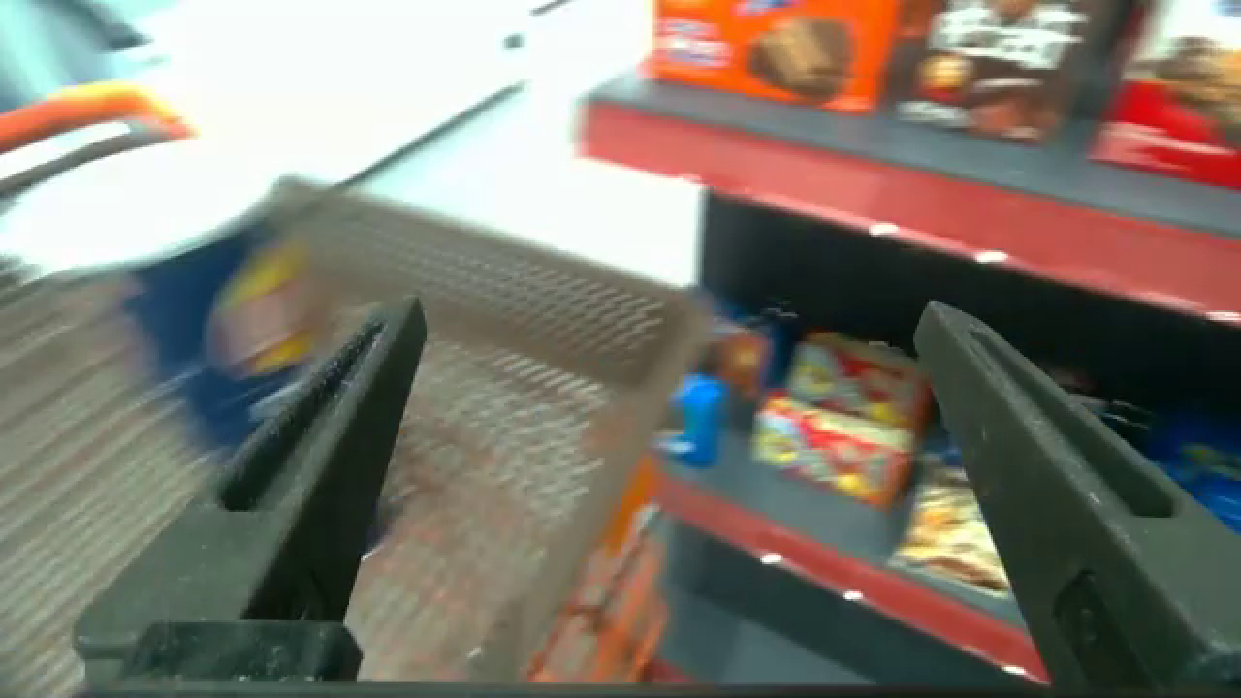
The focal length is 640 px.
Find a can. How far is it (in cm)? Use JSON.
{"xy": [148, 222], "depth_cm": 20.5}
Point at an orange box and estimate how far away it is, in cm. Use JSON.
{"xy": [778, 49], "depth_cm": 42.3}
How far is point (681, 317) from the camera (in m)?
0.37
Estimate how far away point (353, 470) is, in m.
0.10
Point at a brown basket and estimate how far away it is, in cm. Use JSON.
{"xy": [563, 346], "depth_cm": 41.6}
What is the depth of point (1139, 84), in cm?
36.9
